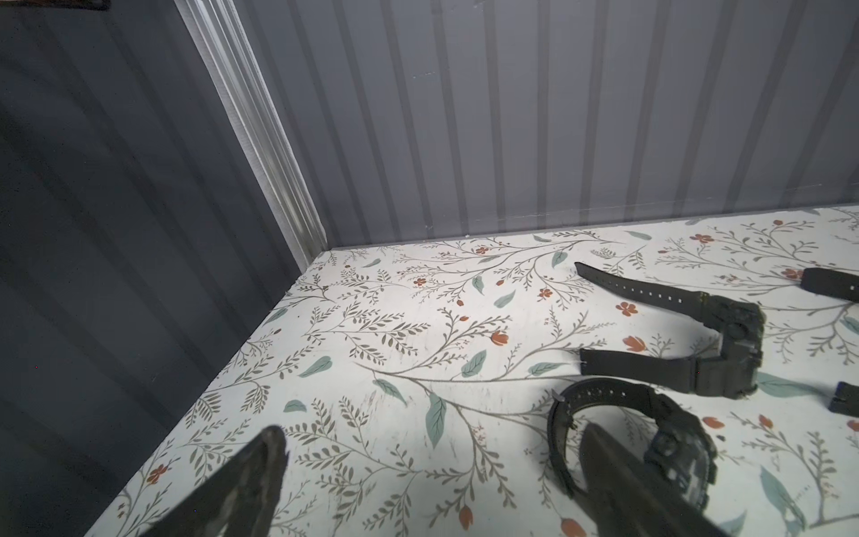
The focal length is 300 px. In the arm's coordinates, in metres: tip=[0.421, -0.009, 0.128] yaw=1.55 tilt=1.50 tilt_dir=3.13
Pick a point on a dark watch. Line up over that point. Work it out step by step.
Dark watch: at (723, 375)
Where the gripper would land: below the image
Gap right in the image ≈ 0.165 m
Gap up in the image ≈ 0.067 m
Image right, in the arm's axes = (cos(yaw), sin(yaw)) = (cos(1.55), sin(1.55)) = (0.021, 1.000)
Image up, in the arm's axes = (-sin(yaw), cos(yaw)) = (-1.000, 0.021)
Move = gap right × image right + gap up × image up = 0.165 × (0.021, 1.000) + 0.067 × (-1.000, 0.021) = (-0.064, 0.166) m
New position = tip + move = (0.421, -0.009) + (-0.064, 0.166) = (0.357, 0.157) m
Distance to move = √((-0.064)² + 0.166²) = 0.178 m
Lined up to begin with (within 0.02 m)? 0.178 ≥ 0.02, so no
